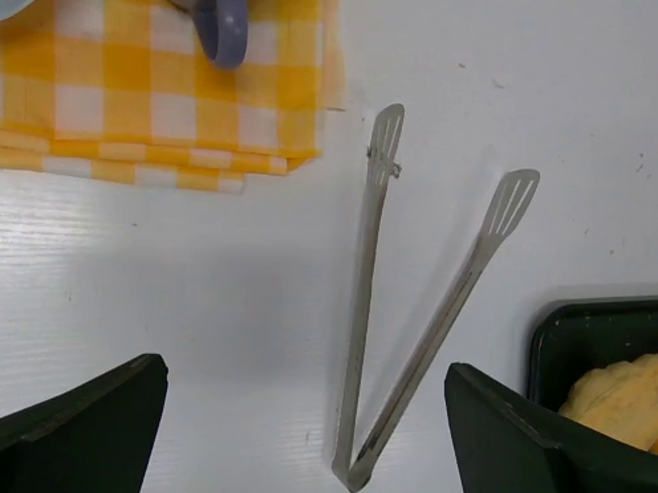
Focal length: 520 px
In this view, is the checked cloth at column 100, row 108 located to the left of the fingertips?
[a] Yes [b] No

a

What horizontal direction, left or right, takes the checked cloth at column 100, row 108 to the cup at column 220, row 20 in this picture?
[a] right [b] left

a

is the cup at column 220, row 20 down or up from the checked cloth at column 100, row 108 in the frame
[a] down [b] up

b

